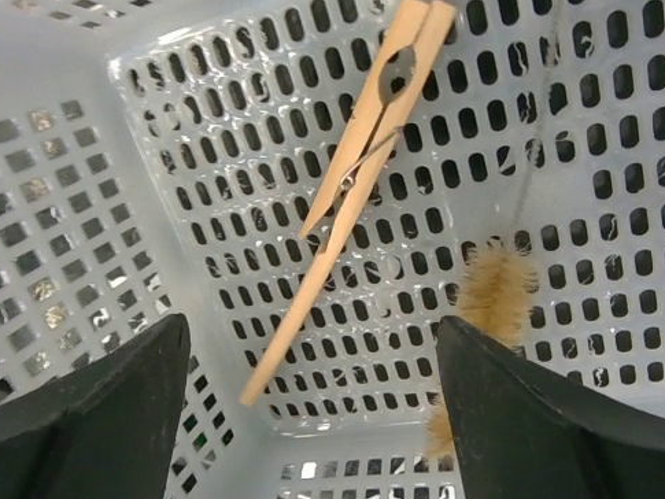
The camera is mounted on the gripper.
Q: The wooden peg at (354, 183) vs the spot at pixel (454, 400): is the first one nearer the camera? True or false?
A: False
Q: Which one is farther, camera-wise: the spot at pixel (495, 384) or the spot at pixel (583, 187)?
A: The spot at pixel (583, 187)
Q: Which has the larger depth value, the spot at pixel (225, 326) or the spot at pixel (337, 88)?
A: The spot at pixel (225, 326)
